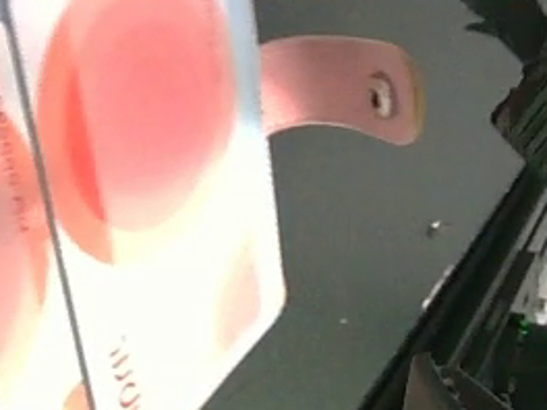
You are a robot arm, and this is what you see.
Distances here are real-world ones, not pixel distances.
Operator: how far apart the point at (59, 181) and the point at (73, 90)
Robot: Just about 1.4 centimeters.
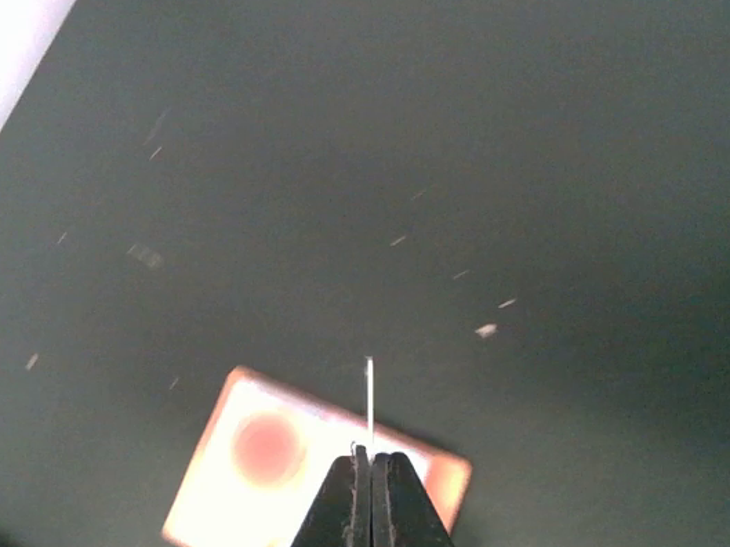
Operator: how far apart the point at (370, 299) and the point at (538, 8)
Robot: Just about 22.1 centimeters.
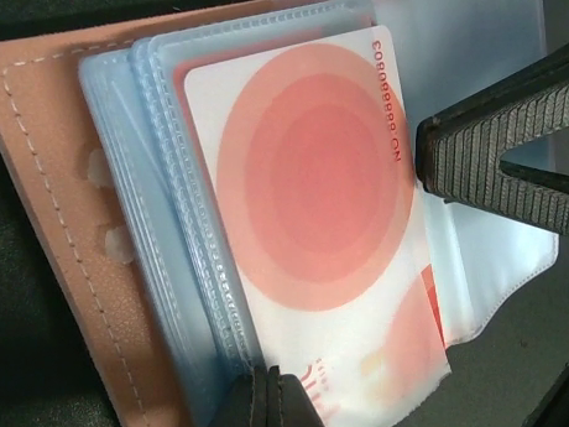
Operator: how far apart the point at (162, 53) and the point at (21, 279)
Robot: Just about 4.3 centimeters.
